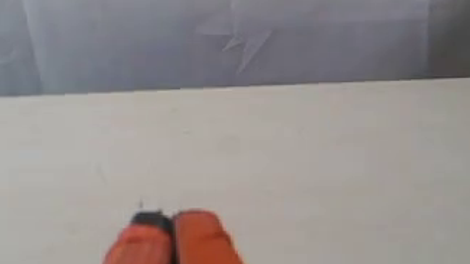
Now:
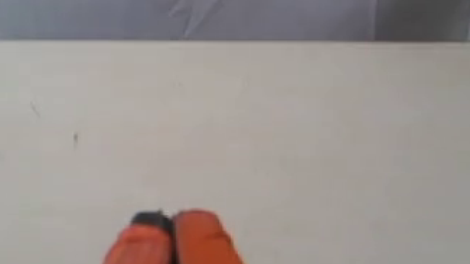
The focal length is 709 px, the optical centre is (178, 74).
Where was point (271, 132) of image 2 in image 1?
[328, 191]
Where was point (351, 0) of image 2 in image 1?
[403, 29]
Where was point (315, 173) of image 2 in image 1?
[371, 239]
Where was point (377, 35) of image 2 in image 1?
[428, 64]
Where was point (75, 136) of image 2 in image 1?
[141, 202]
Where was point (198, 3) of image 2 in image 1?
[250, 38]
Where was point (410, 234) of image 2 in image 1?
out of view
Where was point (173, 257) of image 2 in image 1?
on the gripper
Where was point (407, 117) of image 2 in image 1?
[462, 169]
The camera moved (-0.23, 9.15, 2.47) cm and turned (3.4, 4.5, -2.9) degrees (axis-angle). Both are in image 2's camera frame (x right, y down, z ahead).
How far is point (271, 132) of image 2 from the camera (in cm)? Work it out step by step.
In image 1: (328, 191)
Lens distortion: small
Without the rotation = (328, 191) rotated by (-3.4, -4.5, 2.9) degrees = (265, 239)
Shift in y = 239 - 132 = 107 px
Pixels from centre = 239 - 74 = 165 px
Depth = (focal length × move down - pixels from centre × move ahead) / shift = (709 × 9.15 - 165 × 2.47) / 107 = (6487.35 - 407.55) / 107 = 6079.8 / 107 = 56.8 cm
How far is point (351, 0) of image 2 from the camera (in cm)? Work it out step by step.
In image 1: (403, 29)
Lens distortion: small
Without the rotation = (403, 29) rotated by (-3.4, -4.5, 2.9) degrees = (344, 81)
Shift in y = 81 - 0 = 81 px
Pixels from centre = 81 - 74 = 7 px
Depth = (focal length × move down - pixels from centre × move ahead) / shift = (709 × 9.15 - 7 × 2.47) / 81 = (6487.35 - 17.29) / 81 = 6470.06 / 81 = 79.9 cm
